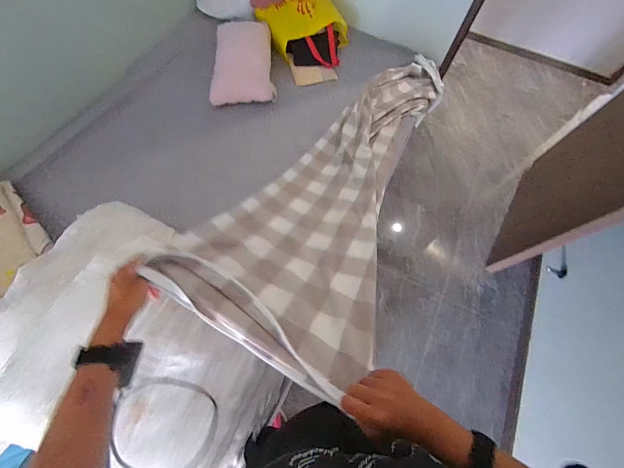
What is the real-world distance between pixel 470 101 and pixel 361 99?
4.431ft

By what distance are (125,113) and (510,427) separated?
2163mm

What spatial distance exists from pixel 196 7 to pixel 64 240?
1197 millimetres

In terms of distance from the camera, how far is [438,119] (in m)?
1.99

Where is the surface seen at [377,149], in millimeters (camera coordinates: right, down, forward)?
(263, -338, 1079)

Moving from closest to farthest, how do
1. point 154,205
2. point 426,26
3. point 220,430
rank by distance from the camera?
point 220,430 < point 154,205 < point 426,26

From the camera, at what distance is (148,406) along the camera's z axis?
21.22 inches

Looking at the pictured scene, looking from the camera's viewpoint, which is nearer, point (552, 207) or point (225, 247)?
point (225, 247)

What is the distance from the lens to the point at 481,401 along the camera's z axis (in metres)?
1.27

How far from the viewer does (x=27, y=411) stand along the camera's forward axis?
0.52 m

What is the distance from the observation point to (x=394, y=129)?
1134mm

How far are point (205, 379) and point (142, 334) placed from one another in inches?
6.43

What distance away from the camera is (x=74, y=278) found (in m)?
0.60

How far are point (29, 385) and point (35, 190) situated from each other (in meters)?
0.69

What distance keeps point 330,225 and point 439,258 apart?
1090 mm

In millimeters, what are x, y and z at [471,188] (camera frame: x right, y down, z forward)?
(1065, -304, 1799)

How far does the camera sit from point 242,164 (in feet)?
3.60

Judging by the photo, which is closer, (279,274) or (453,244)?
(279,274)

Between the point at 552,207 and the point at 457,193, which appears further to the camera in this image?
the point at 457,193

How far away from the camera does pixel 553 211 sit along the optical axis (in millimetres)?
1461

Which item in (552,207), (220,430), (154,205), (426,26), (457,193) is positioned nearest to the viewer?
(220,430)

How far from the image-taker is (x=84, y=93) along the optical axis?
1036 millimetres

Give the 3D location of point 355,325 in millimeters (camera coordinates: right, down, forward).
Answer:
(80, 166, 488)
